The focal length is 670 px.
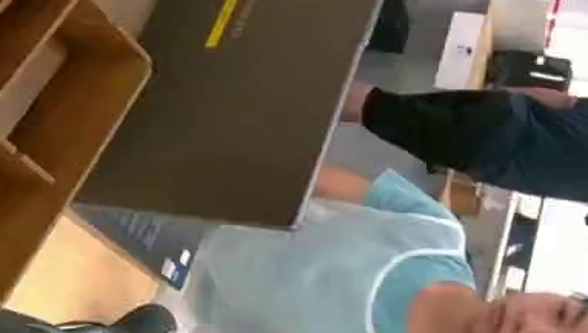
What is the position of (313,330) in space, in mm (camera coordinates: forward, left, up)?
(994, -27, -245)

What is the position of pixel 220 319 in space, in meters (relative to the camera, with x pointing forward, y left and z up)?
(1.064, 0.119, -0.247)

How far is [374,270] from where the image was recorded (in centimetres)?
98.4

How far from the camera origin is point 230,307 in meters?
1.048

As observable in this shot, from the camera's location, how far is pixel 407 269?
3.251 feet

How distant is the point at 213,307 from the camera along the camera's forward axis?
106.7 cm

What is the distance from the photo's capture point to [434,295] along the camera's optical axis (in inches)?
38.21

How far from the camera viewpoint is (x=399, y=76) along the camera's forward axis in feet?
10.732

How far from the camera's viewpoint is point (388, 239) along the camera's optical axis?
101.4 centimetres

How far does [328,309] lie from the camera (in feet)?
3.242

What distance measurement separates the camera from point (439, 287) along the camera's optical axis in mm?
980
